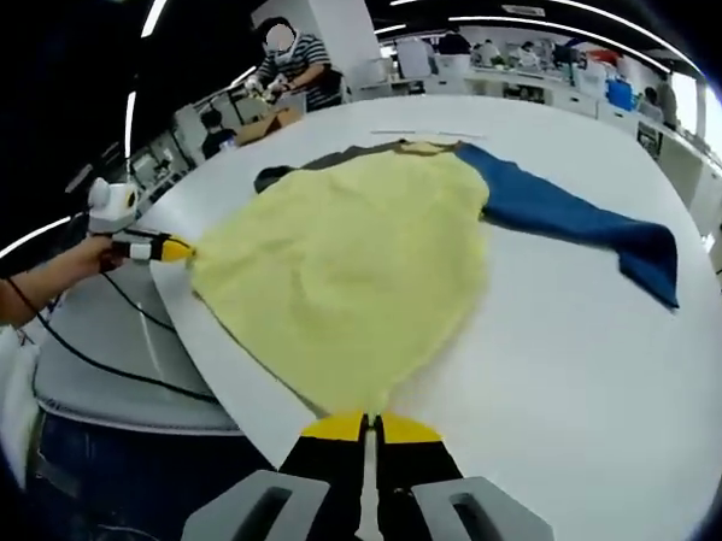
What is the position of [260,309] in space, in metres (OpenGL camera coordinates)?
(-0.096, -0.036, -0.230)

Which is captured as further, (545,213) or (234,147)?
(234,147)

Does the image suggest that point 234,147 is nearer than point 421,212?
No

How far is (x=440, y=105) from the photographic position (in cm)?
66.5

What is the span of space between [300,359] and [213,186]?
76.8 centimetres

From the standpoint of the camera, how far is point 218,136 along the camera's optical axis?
1.89 meters

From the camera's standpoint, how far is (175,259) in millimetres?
294

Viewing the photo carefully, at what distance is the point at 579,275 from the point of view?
6.46 inches

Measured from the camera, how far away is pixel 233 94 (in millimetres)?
3940

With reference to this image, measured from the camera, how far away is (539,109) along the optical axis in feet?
1.75

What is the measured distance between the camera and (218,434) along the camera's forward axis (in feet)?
0.51

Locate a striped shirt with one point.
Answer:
(291, 66)

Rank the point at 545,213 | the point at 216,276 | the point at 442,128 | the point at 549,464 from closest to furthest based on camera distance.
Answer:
the point at 549,464, the point at 545,213, the point at 216,276, the point at 442,128

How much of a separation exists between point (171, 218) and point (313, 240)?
715 mm

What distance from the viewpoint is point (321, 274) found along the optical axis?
0.735 feet

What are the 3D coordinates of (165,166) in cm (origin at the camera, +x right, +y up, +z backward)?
(-401.2, 226.2, -382.0)

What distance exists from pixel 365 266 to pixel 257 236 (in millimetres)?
175

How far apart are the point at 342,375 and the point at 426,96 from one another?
1040 millimetres
